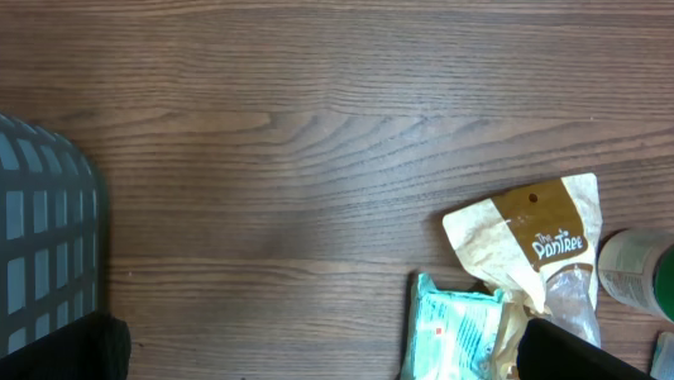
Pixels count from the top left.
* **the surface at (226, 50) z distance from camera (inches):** 13.4
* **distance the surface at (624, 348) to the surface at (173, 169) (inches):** 16.7
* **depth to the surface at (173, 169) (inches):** 13.3
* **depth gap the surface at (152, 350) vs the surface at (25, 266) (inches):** 5.4
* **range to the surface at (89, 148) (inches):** 13.1
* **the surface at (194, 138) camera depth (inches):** 13.3
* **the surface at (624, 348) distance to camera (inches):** 14.6
